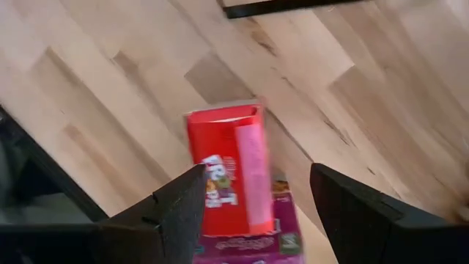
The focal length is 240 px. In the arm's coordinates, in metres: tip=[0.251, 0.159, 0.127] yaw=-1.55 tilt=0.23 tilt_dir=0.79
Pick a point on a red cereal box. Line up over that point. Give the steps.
Red cereal box: at (227, 170)
Spot straight below the gripper: (263, 161)
Offset right in the picture ≈ -0.018 m
Offset up in the picture ≈ -0.005 m
Picture right, in the arm's axes = (cos(yaw), sin(yaw)) = (cos(-1.55), sin(-1.55)) = (0.021, -1.000)
Picture up, in the arm's axes = (-sin(yaw), cos(yaw)) = (1.000, 0.021)
Move = offset right * picture right + offset up * picture up = -0.018 * (0.021, -1.000) + (-0.005) * (1.000, 0.021) = (-0.005, 0.018) m
New position = tip + move = (0.251, 0.159) + (-0.005, 0.018) = (0.246, 0.177) m
Length of the move = sqrt((-0.005)^2 + 0.018^2) = 0.019 m
Already lined up (within 0.02 m)? 0.019 < 0.02, so yes
